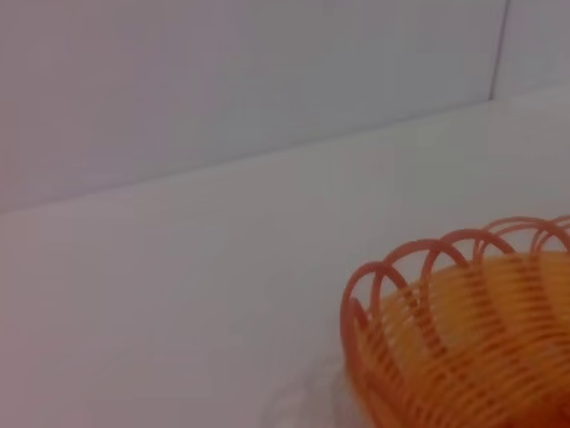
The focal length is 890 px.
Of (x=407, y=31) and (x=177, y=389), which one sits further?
(x=407, y=31)

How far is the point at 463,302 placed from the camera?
333mm

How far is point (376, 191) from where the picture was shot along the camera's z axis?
49.2 centimetres

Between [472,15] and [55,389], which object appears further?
[472,15]

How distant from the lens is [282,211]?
0.462m

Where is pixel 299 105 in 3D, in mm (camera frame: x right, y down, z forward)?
(9, -65, 534)

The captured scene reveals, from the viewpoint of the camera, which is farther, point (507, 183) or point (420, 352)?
point (507, 183)

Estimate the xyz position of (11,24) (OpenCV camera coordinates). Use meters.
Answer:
(-0.119, -0.083, 0.397)

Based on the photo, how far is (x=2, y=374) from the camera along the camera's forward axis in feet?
1.051

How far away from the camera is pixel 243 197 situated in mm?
474

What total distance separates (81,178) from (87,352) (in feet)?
0.461

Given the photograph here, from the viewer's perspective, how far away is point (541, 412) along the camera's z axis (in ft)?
1.022

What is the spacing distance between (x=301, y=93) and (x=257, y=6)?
67 mm

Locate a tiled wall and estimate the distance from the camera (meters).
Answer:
(218, 12), 0.467 meters

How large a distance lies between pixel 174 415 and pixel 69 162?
18.3 cm

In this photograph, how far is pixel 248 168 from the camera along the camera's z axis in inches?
20.11

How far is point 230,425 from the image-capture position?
30.1 centimetres

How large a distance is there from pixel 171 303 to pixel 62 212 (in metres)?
0.102
